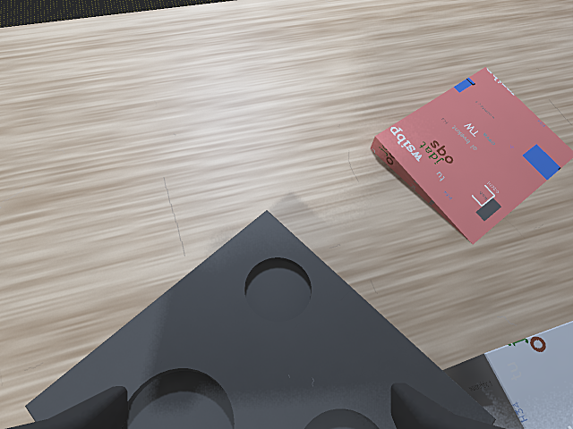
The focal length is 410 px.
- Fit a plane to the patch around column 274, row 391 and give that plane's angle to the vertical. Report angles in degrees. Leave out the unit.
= 90
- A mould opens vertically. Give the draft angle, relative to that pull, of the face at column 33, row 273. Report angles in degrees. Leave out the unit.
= 90
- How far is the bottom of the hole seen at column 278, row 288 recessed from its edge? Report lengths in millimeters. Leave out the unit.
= 3
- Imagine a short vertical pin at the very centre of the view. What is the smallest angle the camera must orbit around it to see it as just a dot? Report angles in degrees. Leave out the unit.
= 30
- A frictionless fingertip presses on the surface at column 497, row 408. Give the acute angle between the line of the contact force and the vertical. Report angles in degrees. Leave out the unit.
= 90
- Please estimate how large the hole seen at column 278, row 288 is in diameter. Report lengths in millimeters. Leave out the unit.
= 31
